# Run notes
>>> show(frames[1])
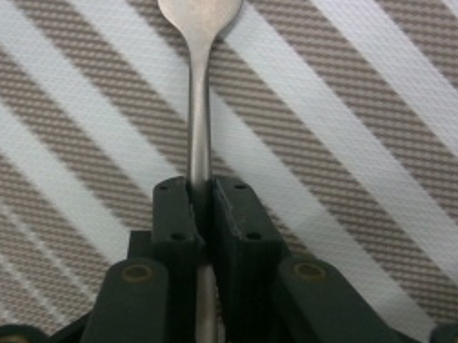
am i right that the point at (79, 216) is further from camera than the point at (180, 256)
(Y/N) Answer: Y
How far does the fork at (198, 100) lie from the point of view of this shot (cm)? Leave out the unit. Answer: 10.5
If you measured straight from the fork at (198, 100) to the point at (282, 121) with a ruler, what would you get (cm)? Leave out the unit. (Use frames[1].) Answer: 2.4
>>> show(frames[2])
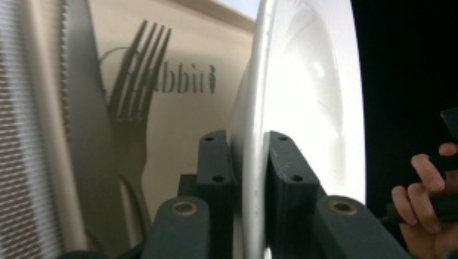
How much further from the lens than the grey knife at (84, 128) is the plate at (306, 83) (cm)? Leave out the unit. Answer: 8.1
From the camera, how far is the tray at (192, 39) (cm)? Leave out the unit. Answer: 19.8
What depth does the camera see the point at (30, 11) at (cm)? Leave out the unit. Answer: 10.1
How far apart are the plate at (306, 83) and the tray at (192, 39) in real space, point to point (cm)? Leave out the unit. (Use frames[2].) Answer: 7.5
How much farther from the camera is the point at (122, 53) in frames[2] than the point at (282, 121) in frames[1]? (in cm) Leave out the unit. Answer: 3.0
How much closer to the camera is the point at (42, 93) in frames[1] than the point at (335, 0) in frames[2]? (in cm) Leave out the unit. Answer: 7.8
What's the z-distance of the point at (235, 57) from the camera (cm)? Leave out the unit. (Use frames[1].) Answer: 11.0
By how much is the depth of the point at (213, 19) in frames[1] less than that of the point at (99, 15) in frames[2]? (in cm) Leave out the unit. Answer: 3.9
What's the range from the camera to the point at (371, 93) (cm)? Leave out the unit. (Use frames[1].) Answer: 11.4
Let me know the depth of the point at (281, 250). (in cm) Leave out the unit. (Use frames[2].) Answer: 7.8
